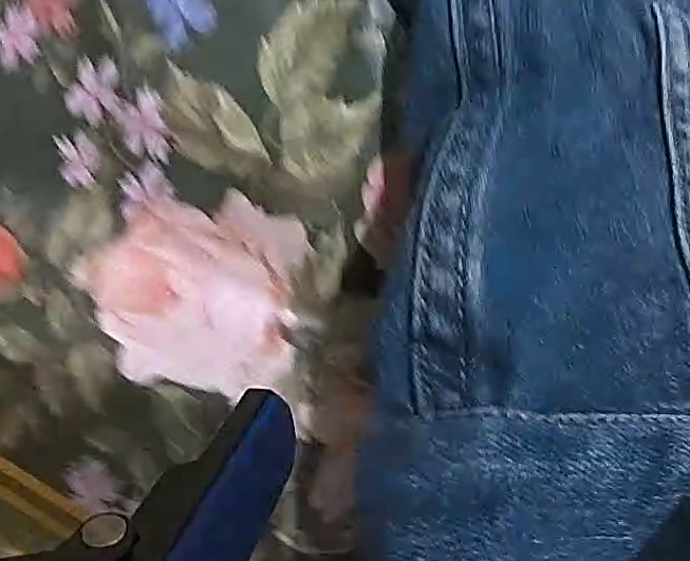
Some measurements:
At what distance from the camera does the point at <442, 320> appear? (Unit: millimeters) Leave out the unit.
117
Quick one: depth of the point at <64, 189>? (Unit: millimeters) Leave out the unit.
131
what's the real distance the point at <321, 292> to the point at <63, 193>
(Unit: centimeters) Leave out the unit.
6.2
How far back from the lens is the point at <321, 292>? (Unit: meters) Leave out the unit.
0.147
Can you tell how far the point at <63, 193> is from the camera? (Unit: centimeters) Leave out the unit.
13.1
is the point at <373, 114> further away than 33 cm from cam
no
